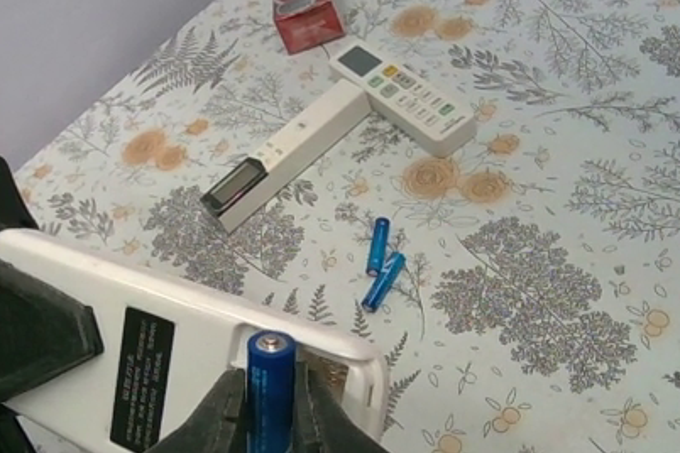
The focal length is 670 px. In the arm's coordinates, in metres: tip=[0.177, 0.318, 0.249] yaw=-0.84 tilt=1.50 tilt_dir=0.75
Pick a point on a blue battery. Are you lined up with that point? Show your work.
Blue battery: pixel (269, 352)
Where the gripper would land if lowered vertically: (270, 386)
Error right in the picture ≈ 0.006 m
Error up in the picture ≈ 0.000 m
Picture right, in the arm's axes = (cos(yaw), sin(yaw)) = (cos(-0.84), sin(-0.84)) = (0.667, -0.745)
Picture up, in the arm's axes = (-sin(yaw), cos(yaw)) = (0.745, 0.667)
Move = error right × picture right + error up × picture up = 0.006 × (0.667, -0.745) + 0.000 × (0.745, 0.667) = (0.004, -0.004) m
Goal = tip + move = (0.177, 0.318) + (0.004, -0.004) = (0.181, 0.314) m
Length of the move = √(0.004² + (-0.004)²) = 0.006 m
Lined up (within 0.02 m)? 0.006 < 0.02, so yes
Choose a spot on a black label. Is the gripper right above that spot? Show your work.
Black label: pixel (149, 335)
Where the gripper would land if lowered vertically: (270, 386)
Error right in the picture ≈ -0.030 m
Error up in the picture ≈ 0.017 m
Picture right, in the arm's axes = (cos(yaw), sin(yaw)) = (cos(-0.84), sin(-0.84)) = (0.667, -0.745)
Picture up, in the arm's axes = (-sin(yaw), cos(yaw)) = (0.745, 0.667)
Move = error right × picture right + error up × picture up = -0.030 × (0.667, -0.745) + 0.017 × (0.745, 0.667) = (-0.007, 0.034) m
Goal = tip + move = (0.177, 0.318) + (-0.007, 0.034) = (0.170, 0.352) m
Length of the move = √((-0.007)² + 0.034²) = 0.035 m
Lined up (within 0.02 m)? 0.035 ≥ 0.02, so no
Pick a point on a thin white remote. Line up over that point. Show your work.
Thin white remote: pixel (432, 117)
Where the gripper would land if lowered vertically: (270, 386)
Error right in the picture ≈ 0.039 m
Error up in the picture ≈ 0.312 m
Picture right, in the arm's axes = (cos(yaw), sin(yaw)) = (cos(-0.84), sin(-0.84)) = (0.667, -0.745)
Picture up, in the arm's axes = (-sin(yaw), cos(yaw)) = (0.745, 0.667)
Move = error right × picture right + error up × picture up = 0.039 × (0.667, -0.745) + 0.312 × (0.745, 0.667) = (0.258, 0.179) m
Goal = tip + move = (0.177, 0.318) + (0.258, 0.179) = (0.435, 0.497) m
Length of the move = √(0.258² + 0.179²) = 0.314 m
Lined up before the move (within 0.02 m)? 0.314 ≥ 0.02, so no
